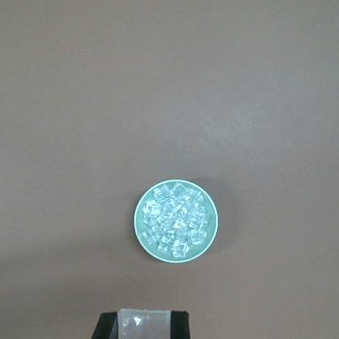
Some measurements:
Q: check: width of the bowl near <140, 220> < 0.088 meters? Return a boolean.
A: False
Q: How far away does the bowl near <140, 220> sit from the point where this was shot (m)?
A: It's roughly 0.596 meters from the lens.
